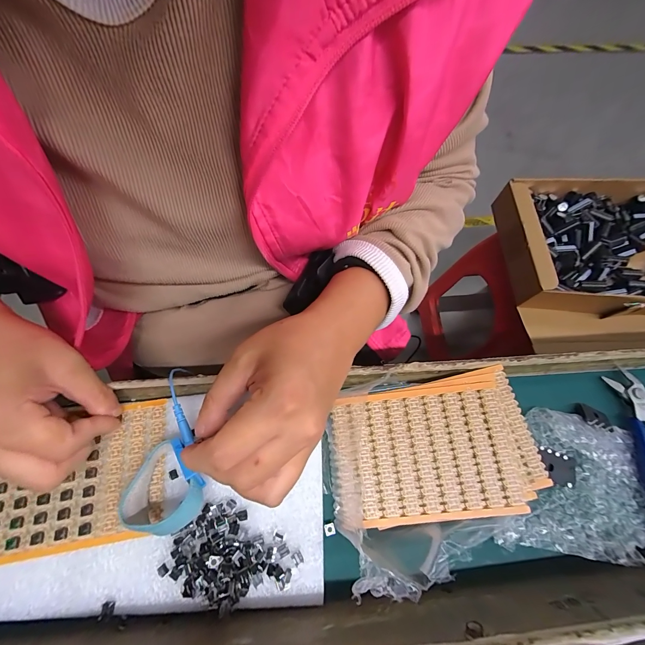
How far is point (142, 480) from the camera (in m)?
0.191
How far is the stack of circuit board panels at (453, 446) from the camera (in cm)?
22.0
